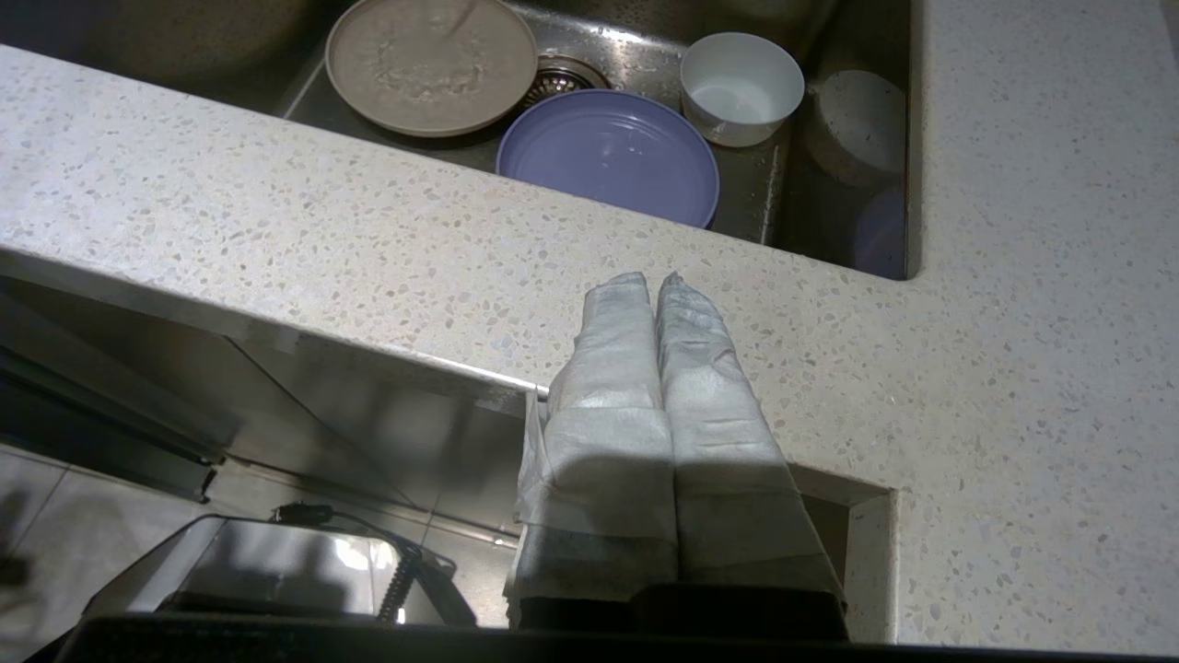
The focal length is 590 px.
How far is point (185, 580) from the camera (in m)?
0.719
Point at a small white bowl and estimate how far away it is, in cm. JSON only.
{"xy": [743, 87], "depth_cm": 57.7}
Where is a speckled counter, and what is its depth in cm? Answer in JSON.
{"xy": [277, 230], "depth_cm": 25.3}
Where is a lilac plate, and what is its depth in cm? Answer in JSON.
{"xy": [609, 154], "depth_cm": 54.9}
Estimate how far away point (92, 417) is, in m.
0.744
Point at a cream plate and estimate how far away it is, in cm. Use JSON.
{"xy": [430, 63], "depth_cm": 57.1}
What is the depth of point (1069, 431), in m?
0.247
